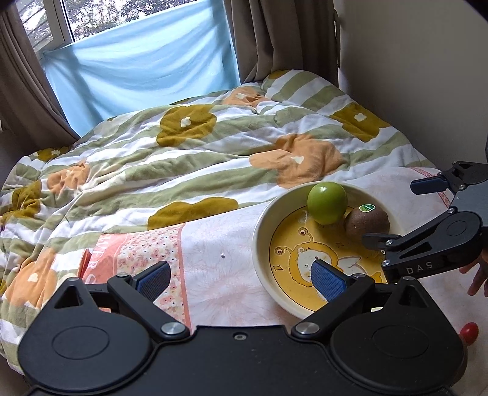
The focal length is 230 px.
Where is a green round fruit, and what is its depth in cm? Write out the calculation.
Pixel: (327, 201)
Endpoints: (325, 181), (329, 224)
Span in the image = sqrt((329 - 325)^2 + (224 - 181)^2) = 43 px
Actual span: about 5.5 cm
Distance = focal length * actual span / span in the image = 230 * 5.5 / 43 = 29.4 cm
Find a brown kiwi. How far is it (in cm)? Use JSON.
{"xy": [367, 224], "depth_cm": 24.4}
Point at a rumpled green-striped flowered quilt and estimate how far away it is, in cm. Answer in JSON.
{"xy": [182, 145], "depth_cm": 78.9}
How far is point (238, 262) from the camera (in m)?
0.29
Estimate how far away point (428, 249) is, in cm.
11.8
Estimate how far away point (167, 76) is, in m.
1.16
